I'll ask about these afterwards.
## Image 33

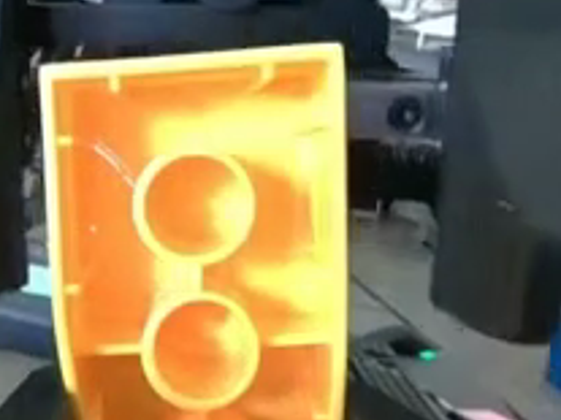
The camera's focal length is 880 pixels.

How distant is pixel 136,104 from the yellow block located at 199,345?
approx. 2.7 cm
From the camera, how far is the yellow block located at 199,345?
approx. 9.4 cm
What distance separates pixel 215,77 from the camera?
approx. 9.2 cm
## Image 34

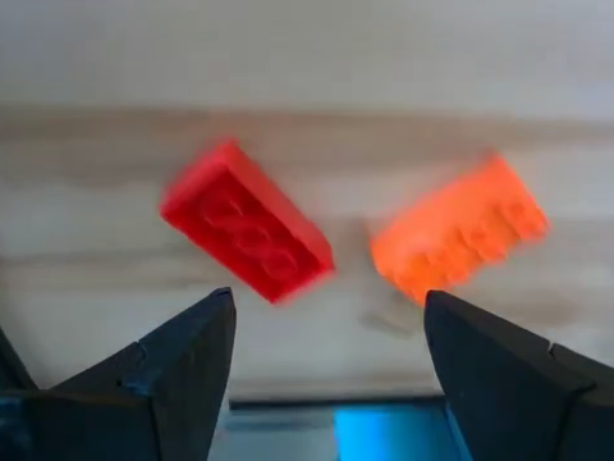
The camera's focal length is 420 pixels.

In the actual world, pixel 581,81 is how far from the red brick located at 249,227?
approx. 12.7 cm
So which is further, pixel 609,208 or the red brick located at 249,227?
pixel 609,208
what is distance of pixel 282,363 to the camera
approx. 23.8 cm
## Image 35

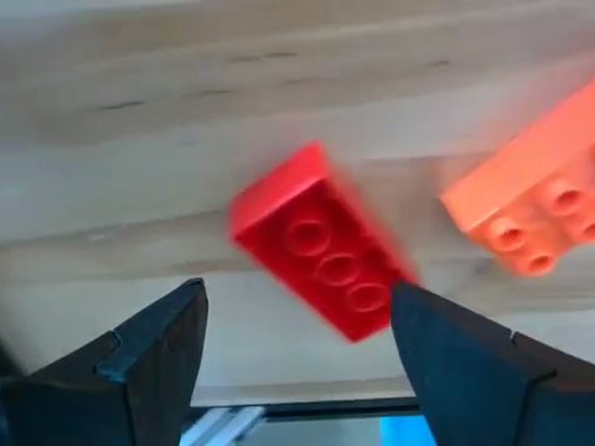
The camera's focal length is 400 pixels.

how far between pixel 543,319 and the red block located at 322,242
approx. 12.1 cm
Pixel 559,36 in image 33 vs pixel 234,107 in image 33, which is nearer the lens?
pixel 234,107 in image 33
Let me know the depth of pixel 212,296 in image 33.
approx. 9.3 cm
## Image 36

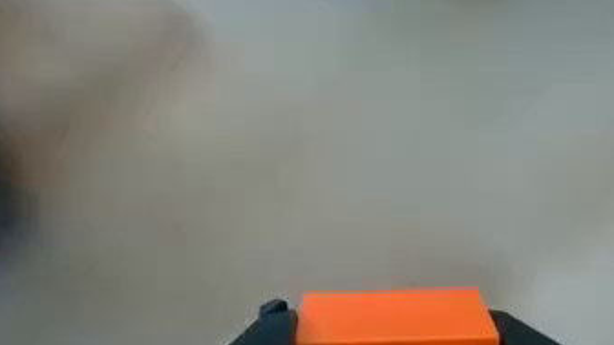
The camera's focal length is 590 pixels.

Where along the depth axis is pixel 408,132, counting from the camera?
approx. 22.2 cm
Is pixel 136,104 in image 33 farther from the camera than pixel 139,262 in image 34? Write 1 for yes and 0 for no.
0
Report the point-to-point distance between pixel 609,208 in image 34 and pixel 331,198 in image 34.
approx. 12.3 cm
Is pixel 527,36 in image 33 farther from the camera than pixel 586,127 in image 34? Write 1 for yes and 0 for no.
0
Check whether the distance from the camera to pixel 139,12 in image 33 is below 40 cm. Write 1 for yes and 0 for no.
1
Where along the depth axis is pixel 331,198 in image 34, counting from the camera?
approx. 17.0 cm
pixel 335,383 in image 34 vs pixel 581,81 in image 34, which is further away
pixel 335,383 in image 34
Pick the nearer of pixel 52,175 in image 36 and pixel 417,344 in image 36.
pixel 417,344 in image 36
